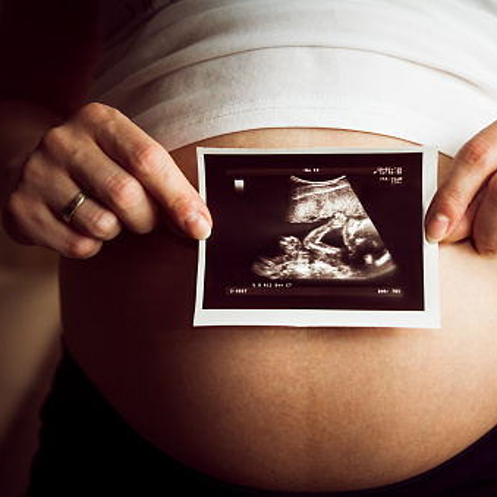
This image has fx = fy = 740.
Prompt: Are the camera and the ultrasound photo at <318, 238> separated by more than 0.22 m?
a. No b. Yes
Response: b. Yes

